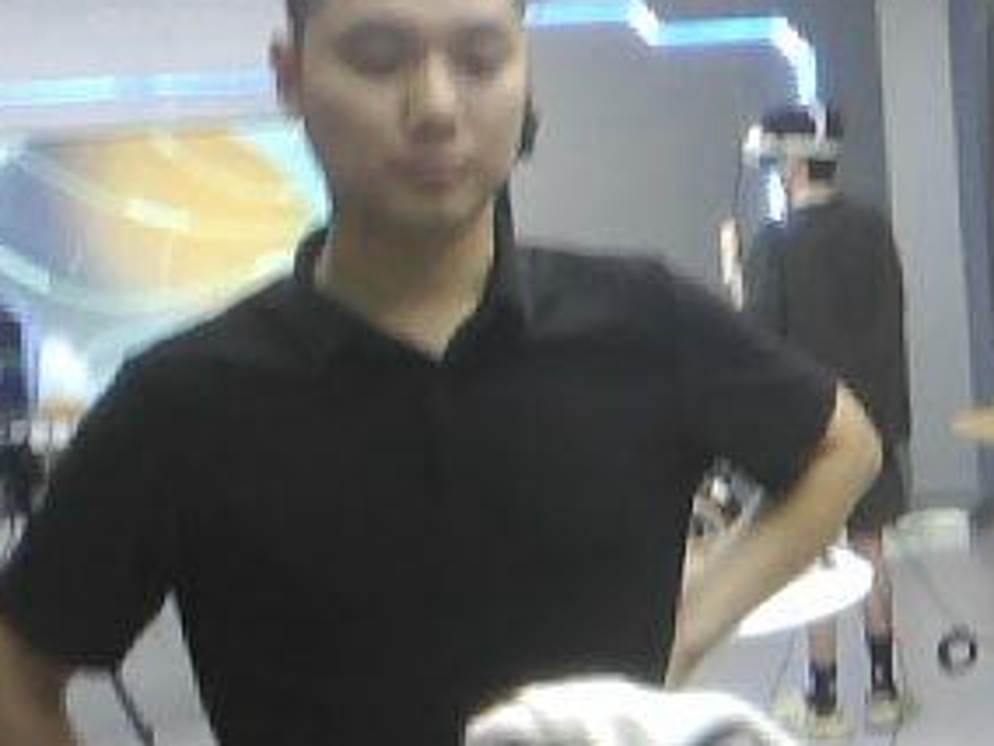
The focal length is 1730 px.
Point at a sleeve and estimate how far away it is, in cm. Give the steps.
Pixel: (82, 586)
Edges: (52, 651), (171, 406)
Size in the image = sqrt((171 - 52)**2 + (651 - 406)**2) = 272 px
Physical size ~ 19.1 cm
Distance = focal length * physical size / size in the image = 1730 * 19.1 / 272 = 121.5 cm
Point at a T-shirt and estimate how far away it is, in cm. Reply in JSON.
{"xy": [393, 534], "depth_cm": 115.3}
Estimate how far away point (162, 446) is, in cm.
115.5
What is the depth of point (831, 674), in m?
4.651
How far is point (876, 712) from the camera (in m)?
4.761
